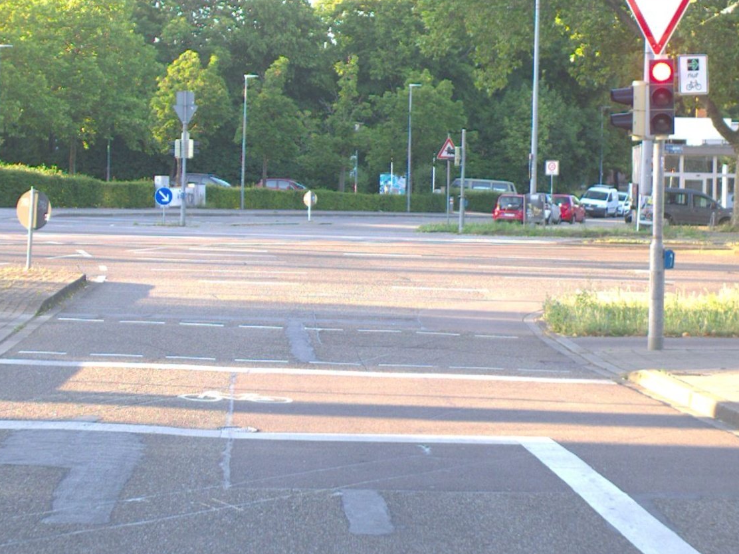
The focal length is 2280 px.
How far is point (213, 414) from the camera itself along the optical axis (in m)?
16.4

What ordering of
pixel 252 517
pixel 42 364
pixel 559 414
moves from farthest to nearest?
1. pixel 42 364
2. pixel 559 414
3. pixel 252 517

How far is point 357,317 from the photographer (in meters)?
28.4

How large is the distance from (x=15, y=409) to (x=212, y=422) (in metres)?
1.49

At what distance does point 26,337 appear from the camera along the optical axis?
23.5 m

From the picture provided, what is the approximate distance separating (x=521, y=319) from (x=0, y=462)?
17068 millimetres

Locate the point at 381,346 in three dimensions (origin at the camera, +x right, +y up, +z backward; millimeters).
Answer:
(123, -740, -24384)

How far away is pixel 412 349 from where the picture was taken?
78.9 ft

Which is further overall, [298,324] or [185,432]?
[298,324]

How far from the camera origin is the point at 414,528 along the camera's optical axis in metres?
11.0

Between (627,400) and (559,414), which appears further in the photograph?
(627,400)

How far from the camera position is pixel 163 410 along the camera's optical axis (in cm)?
1658

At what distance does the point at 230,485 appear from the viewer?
12.4 metres

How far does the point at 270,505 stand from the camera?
11.7 m

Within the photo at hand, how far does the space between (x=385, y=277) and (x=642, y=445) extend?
2287 centimetres

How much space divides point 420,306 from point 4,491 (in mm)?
19582

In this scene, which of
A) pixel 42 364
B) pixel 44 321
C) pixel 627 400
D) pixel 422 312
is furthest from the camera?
pixel 422 312

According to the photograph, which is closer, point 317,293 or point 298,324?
point 298,324

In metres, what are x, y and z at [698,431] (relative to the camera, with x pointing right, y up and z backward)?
(2.33, -1.09, -16.21)

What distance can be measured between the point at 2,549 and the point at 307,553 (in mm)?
1353

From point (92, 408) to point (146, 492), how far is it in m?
4.58

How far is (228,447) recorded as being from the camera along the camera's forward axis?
14.3 m

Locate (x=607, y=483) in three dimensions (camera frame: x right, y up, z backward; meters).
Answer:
(1.35, -1.16, -12.97)
